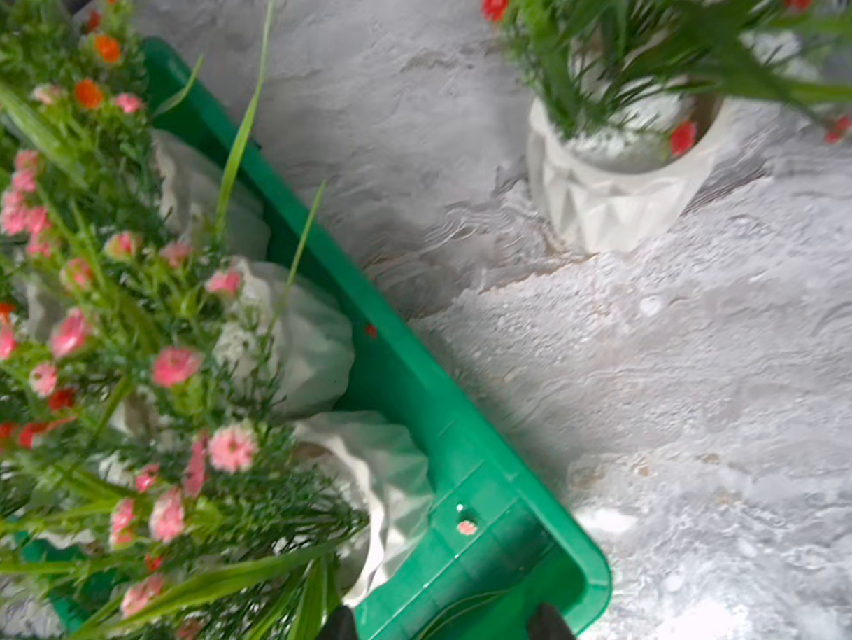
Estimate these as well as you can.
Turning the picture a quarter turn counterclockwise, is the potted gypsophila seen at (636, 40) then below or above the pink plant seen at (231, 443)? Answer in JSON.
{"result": "above"}
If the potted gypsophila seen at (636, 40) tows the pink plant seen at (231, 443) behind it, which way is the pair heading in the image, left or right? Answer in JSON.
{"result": "right"}
